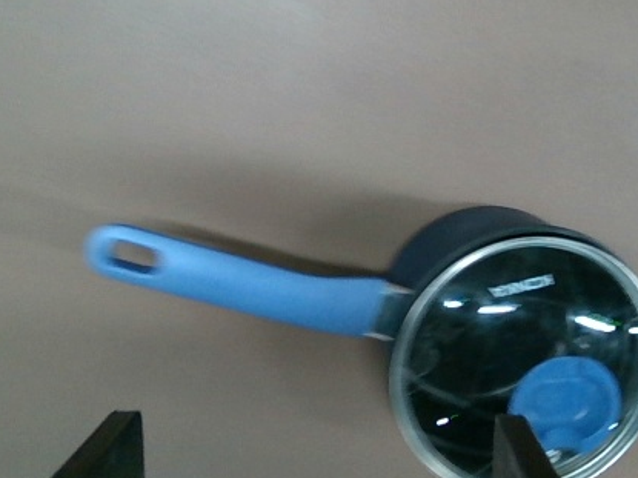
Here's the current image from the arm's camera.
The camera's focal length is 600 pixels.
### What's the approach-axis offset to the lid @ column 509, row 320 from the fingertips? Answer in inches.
8.0

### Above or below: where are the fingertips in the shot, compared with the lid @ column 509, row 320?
below

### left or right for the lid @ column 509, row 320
right

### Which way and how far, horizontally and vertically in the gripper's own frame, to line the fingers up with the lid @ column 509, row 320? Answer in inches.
right 4.1, then down 1.2

